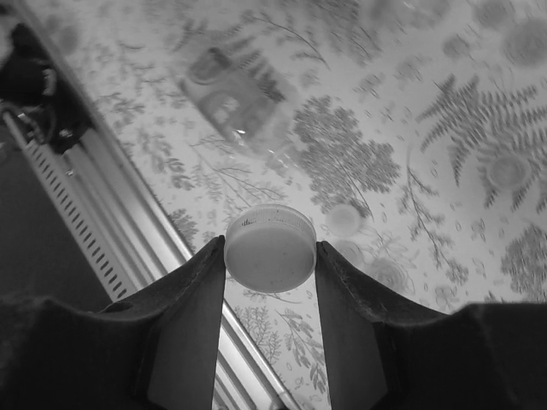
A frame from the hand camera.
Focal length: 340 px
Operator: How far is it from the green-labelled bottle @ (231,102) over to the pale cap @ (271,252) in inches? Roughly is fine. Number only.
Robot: 8
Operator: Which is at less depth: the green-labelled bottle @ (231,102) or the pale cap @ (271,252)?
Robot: pale cap
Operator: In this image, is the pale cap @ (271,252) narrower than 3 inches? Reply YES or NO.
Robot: YES.
